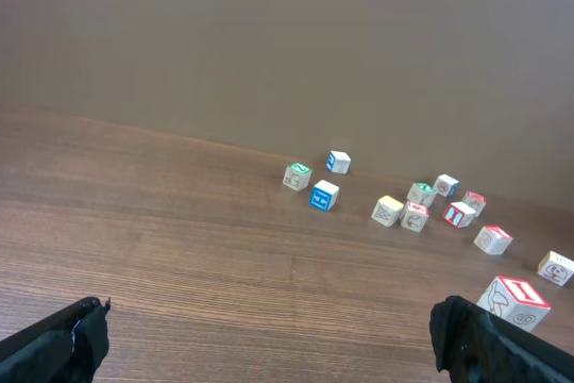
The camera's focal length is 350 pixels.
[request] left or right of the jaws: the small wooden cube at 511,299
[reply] right
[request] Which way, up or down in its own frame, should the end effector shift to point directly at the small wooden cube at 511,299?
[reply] down
